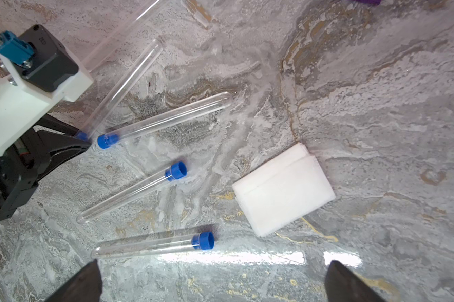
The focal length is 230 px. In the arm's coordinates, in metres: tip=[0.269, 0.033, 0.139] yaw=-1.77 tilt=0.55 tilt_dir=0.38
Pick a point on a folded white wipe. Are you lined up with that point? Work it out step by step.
Folded white wipe: at (281, 192)
Where the gripper would land: (252, 202)
Gap right in the image ≈ 0.025 m
Gap up in the image ≈ 0.011 m
Image right, in the arm's axes = (cos(yaw), sin(yaw)) = (cos(-1.77), sin(-1.77)) = (-0.198, -0.980)
Image up, in the arm's axes = (-sin(yaw), cos(yaw)) = (0.980, -0.198)
Move = gap right × image right + gap up × image up = 0.025 × (-0.198, -0.980) + 0.011 × (0.980, -0.198) = (0.006, -0.027) m
Goal = tip + move = (0.269, 0.033) + (0.006, -0.027) = (0.275, 0.006) m
Length of the move = √(0.006² + (-0.027)²) = 0.028 m
Lined up (within 0.02 m)? 0.028 ≥ 0.02, so no
